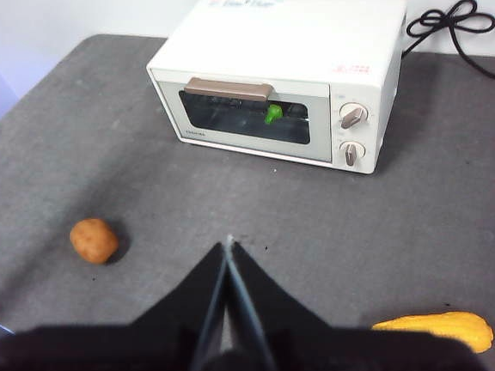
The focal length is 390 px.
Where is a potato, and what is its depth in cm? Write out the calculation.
Position in the image: (94, 240)
Edge pixels: (77, 221), (111, 259)
Span in pixels = √((111 − 77)² + (259 − 221)²) = 51 px
Actual span ≈ 8.4 cm
Distance = focal length × actual span ÷ span in pixels = 390 × 8.4 ÷ 51 = 64.2 cm
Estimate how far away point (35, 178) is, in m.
0.803
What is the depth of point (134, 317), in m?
0.572
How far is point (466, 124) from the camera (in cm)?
66.5
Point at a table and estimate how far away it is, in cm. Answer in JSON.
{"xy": [162, 195], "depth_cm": 70.4}
